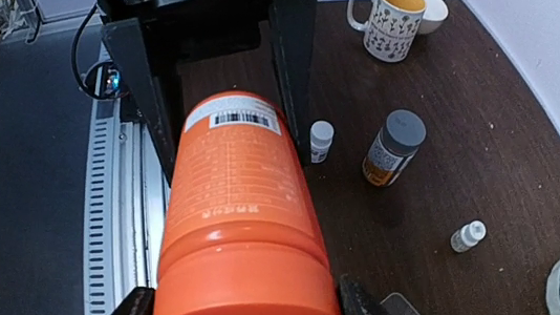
- Suppose the planner mirrors the frame horizontally. Which side, left or right, holds the grey-capped labelled bottle near (393,147)? Return JSON.
- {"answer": "left"}
- If the tiny dropper bottle near (467,236) and the small white bottle near (320,140) were packed in a box in reverse order from how the photo shows them, which side would the small white bottle near (320,140) be on, left or right? Return JSON.
- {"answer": "right"}
- If an object at the centre and the grey-capped labelled bottle near (393,147) were listed from left to right, would the grey-capped labelled bottle near (393,147) be listed before or after the centre object? Return JSON.
- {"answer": "after"}
- Which of the gripper's sides, left or right, faces away from the tiny dropper bottle near (467,236) from the wrist camera's view? Return JSON.
- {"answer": "left"}
